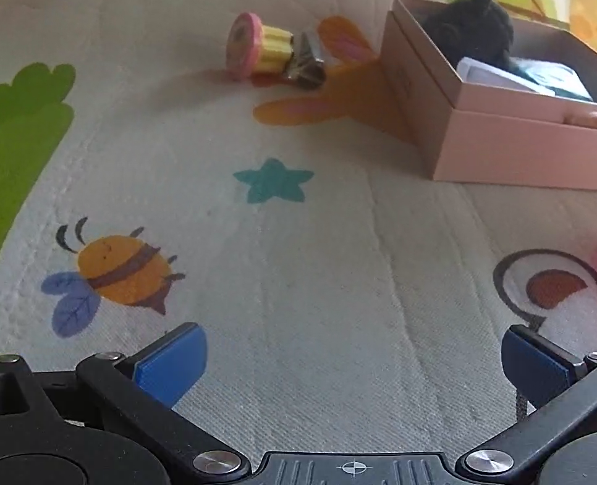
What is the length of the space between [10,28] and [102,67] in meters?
0.134

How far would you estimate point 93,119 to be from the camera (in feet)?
1.020

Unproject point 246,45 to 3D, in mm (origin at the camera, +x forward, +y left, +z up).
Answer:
(341, 44, 154)

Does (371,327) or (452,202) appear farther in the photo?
(452,202)

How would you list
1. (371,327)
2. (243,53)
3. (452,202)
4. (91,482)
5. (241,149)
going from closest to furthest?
1. (91,482)
2. (371,327)
3. (452,202)
4. (241,149)
5. (243,53)

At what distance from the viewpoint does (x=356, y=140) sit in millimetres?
308

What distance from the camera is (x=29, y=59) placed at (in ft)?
1.176

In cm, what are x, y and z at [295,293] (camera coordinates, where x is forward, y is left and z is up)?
(21.2, 0.1, -2.3)

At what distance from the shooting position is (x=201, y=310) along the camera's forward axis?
20.1cm

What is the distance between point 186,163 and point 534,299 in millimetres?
215

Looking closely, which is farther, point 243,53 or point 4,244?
point 243,53

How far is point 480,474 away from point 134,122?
31.3 centimetres

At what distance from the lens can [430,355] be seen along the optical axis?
189 mm

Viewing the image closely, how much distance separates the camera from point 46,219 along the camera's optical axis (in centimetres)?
23.4

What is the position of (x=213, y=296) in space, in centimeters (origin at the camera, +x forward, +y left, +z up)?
(20.7, 3.9, -2.5)

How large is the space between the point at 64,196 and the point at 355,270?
0.566 ft

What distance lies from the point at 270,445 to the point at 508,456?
0.367ft

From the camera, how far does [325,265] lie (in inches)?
8.88

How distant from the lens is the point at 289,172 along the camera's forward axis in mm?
278

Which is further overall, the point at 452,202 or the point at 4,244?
the point at 452,202

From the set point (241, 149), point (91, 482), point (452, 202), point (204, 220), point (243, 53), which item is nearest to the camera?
point (91, 482)

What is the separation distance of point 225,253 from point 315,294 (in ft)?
0.162

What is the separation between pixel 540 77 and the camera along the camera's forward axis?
0.324m
